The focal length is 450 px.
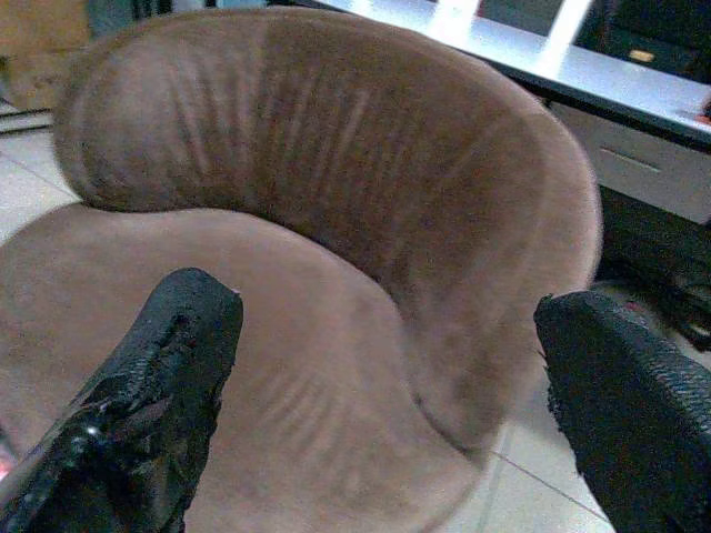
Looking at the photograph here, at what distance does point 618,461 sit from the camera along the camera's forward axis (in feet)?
0.24

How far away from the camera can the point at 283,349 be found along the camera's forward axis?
0.59 metres

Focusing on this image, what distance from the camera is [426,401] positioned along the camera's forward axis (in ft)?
1.88

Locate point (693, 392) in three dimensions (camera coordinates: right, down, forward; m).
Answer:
(0.047, 0.018, 0.063)

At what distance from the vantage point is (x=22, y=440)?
48.2 centimetres

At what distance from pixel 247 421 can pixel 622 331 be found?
19.14 inches

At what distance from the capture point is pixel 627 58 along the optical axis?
4.024 feet

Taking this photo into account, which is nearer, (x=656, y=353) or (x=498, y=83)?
(x=656, y=353)

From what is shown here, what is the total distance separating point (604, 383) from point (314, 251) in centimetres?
73.3

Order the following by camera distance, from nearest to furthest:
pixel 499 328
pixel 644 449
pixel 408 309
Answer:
pixel 644 449 < pixel 499 328 < pixel 408 309

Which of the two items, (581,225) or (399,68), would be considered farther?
(399,68)

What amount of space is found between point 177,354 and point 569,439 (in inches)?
2.99

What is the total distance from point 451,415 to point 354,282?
0.29 m

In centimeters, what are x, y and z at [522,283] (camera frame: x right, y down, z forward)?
(18.3, 2.2, 49.2)

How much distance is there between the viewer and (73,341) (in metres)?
0.54

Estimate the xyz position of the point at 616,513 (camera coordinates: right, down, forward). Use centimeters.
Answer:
(4.3, 4.1, 7.4)

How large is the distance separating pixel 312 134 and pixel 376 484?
21.28 inches

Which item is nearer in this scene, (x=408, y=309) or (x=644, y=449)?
(x=644, y=449)

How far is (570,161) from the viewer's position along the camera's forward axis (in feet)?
1.90

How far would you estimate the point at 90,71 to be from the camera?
0.70 meters

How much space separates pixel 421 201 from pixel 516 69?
11.88 inches

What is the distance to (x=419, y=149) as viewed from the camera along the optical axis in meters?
0.69

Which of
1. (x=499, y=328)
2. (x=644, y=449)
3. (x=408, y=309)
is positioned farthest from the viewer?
(x=408, y=309)
